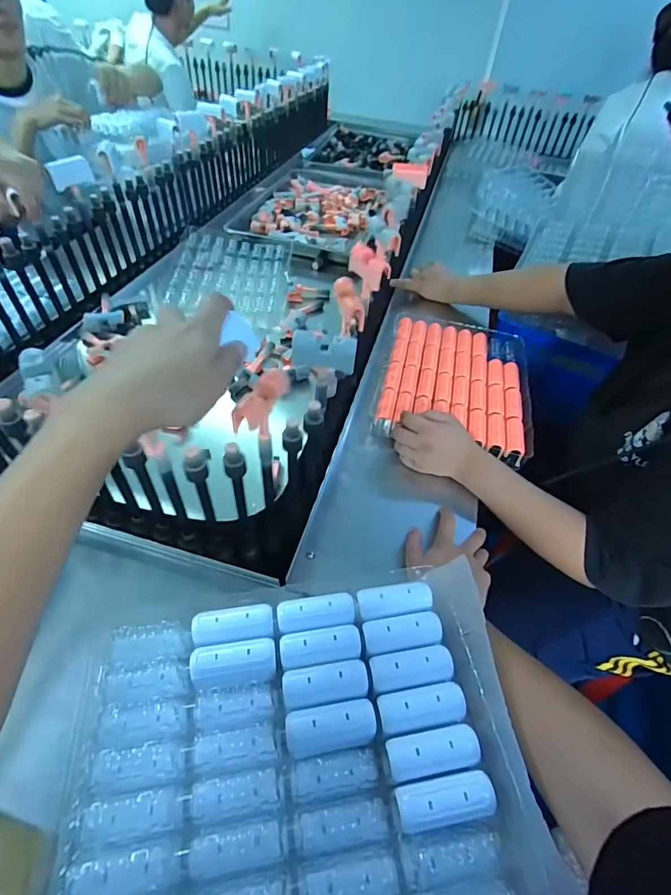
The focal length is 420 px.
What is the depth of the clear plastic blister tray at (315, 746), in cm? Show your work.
Edge pixels: (50, 888), (580, 888)
Physical span ~ 44.1 cm
Apparent span = 580 - 50 = 530 px
Distance from the camera = focal length * physical span / apparent span = 420 * 44.1 / 530 = 34.9 cm
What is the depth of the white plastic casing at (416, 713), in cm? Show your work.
Edge pixels: (379, 717), (465, 700)
Physical span ~ 7.6 cm
Apparent span = sqrt((465 - 379)**2 + (717 - 700)**2) = 88 px
Distance from the camera = focal length * physical span / apparent span = 420 * 7.6 / 88 = 36.3 cm
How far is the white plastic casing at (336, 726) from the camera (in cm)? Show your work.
Edge pixels: (285, 738), (376, 719)
Physical span ~ 8.0 cm
Apparent span = sqrt((376 - 285)**2 + (738 - 719)**2) = 93 px
Distance from the camera = focal length * physical span / apparent span = 420 * 8.0 / 93 = 36.1 cm
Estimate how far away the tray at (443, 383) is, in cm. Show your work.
Edge pixels: (375, 400), (533, 439)
Physical span ~ 32.0 cm
Apparent span = sqrt((533 - 375)**2 + (439 - 400)**2) = 163 px
Distance from the camera = focal length * physical span / apparent span = 420 * 32.0 / 163 = 82.5 cm
